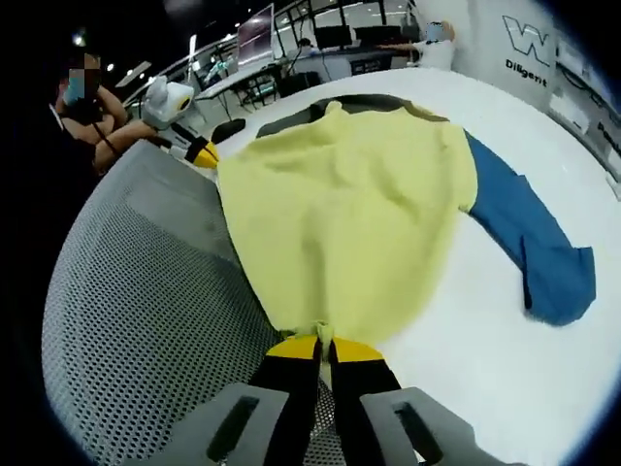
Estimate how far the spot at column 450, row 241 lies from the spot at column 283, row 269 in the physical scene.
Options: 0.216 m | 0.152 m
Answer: 0.152 m
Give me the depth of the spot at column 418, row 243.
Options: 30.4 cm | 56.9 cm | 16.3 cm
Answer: 16.3 cm
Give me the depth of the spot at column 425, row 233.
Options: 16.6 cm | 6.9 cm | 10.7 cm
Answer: 16.6 cm
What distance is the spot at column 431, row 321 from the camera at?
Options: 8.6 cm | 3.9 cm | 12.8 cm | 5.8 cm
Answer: 12.8 cm
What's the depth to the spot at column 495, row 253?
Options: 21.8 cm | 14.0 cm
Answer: 14.0 cm
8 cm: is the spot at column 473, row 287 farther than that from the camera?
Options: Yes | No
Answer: Yes
